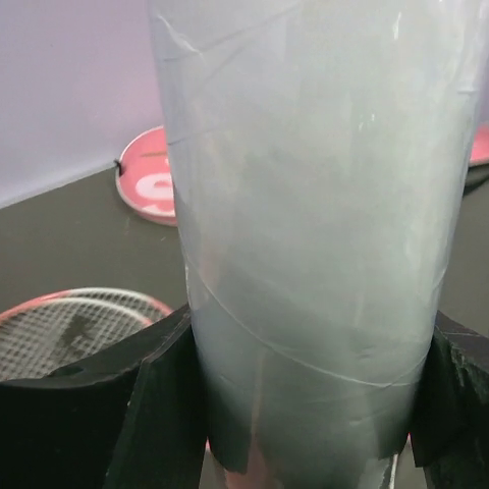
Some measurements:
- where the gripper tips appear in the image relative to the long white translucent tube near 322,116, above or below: Below.
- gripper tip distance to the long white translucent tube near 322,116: 0.099 m.
